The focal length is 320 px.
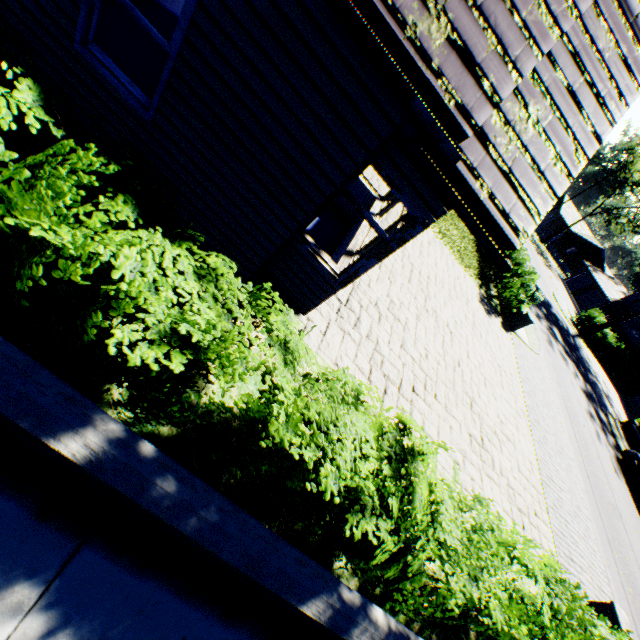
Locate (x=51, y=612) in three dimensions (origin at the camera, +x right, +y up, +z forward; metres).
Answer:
(-1.90, -2.07, 2.27)

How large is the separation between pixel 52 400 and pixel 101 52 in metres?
4.10

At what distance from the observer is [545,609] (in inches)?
138

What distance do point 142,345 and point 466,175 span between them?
320cm

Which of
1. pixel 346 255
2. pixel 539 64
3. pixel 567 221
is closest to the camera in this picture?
pixel 539 64

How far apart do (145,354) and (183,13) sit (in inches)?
132

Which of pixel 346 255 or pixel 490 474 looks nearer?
pixel 346 255

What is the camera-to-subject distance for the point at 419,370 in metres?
7.50

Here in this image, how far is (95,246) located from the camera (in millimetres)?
1938

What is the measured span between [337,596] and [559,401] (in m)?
16.2

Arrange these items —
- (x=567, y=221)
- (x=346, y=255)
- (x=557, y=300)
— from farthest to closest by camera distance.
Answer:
(x=567, y=221) > (x=557, y=300) > (x=346, y=255)

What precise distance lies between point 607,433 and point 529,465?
15202mm

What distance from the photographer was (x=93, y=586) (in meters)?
2.46

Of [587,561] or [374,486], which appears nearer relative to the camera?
[374,486]

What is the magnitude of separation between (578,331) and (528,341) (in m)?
23.4

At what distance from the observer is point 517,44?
286 cm

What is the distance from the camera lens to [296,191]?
3775 mm

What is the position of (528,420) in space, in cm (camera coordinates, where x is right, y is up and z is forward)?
(712, -343, 1092)

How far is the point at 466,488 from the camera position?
661cm

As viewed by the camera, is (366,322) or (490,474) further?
(490,474)

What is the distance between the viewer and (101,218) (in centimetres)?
217

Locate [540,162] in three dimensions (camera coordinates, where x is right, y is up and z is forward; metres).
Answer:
(2.36, 1.68, 3.42)

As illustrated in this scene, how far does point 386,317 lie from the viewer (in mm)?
7586
